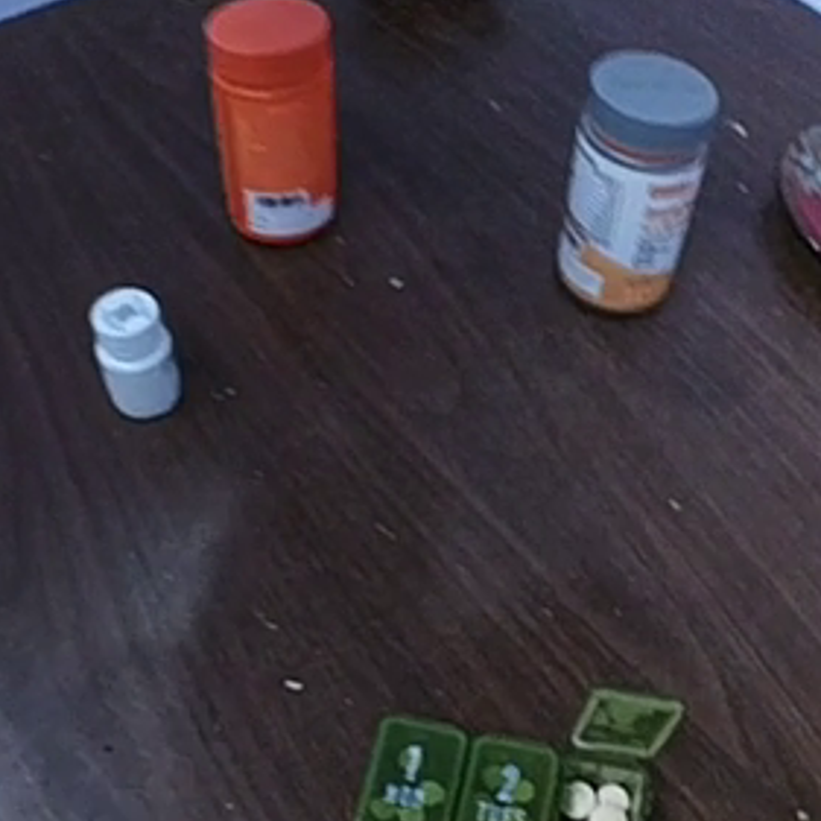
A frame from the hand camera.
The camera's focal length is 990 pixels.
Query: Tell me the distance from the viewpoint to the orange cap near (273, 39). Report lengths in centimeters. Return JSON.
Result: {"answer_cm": 38}
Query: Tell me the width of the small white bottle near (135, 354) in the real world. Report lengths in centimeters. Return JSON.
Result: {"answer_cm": 3}
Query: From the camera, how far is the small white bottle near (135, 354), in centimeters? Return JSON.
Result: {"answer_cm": 37}
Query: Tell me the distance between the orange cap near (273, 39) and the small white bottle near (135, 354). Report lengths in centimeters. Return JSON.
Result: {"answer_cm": 14}
